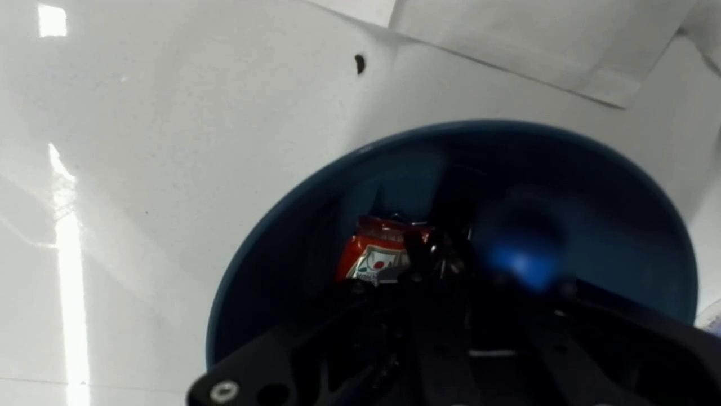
I'd like the distance from the camera to the spot at (578, 41). Give it in centimeters. Maybe 16.8 centimeters.
Depth of the spot at (216, 56) minus depth of the spot at (237, 358) (centimeters)? Looks like 6.5 centimeters.
How long would a straight line from the spot at (578, 41) to the red packet near (377, 260) be (centimeters)? Roughly 12.1 centimeters in a straight line.
What's the distance from my viewpoint to the red packet near (377, 260) (centimeters)? Roughly 17.5 centimeters from the viewpoint.
In this picture, how far from the camera is the spot at (394, 245) (centimeters)? The camera is 17.4 centimeters from the spot at (394, 245).
what depth is the spot at (499, 255) at
Give it in centimeters. About 17.6 centimeters.
